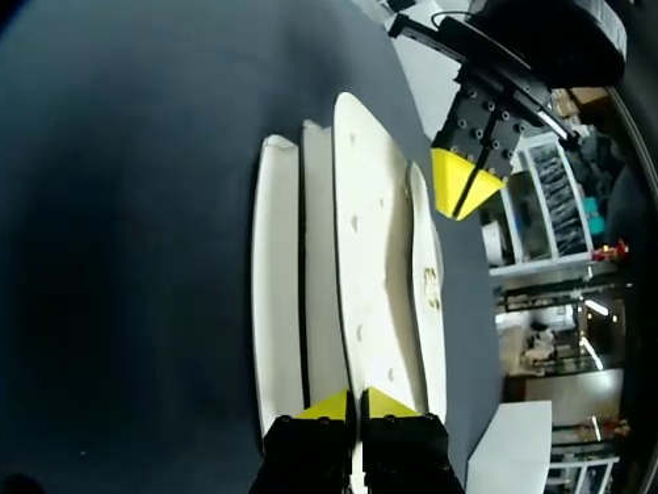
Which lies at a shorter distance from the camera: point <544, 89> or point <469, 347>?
point <544, 89>
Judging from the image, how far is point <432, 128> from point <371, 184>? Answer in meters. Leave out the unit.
0.357
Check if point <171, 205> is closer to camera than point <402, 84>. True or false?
true
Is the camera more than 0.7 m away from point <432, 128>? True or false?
false
